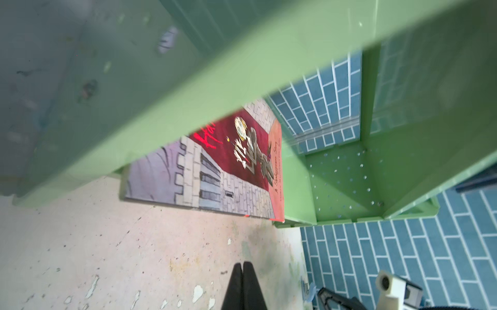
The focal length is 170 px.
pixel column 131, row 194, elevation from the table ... 0.134m.
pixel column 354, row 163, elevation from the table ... 0.244m.
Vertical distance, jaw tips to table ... 0.154m.
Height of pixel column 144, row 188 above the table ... 0.134m.
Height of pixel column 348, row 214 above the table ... 0.204m.
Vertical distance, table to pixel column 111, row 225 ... 0.000m.
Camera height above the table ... 0.212m.
